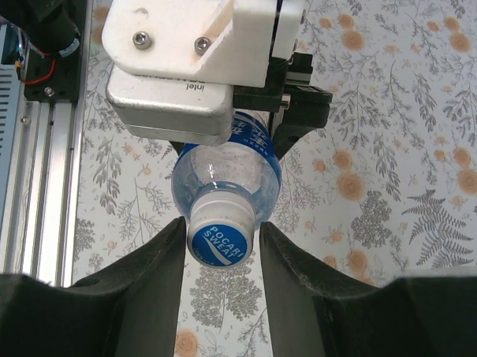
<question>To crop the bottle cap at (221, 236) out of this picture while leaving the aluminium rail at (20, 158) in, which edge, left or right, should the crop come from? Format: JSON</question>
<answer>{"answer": "right"}</answer>
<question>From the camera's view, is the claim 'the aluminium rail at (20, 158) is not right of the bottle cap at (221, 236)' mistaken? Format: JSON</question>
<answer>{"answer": "no"}</answer>
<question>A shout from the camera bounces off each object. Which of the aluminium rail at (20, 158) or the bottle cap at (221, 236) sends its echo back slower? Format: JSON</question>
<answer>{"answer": "the aluminium rail"}</answer>
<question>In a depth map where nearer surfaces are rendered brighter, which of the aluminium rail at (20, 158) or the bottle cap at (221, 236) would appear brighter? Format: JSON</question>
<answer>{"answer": "the bottle cap"}</answer>
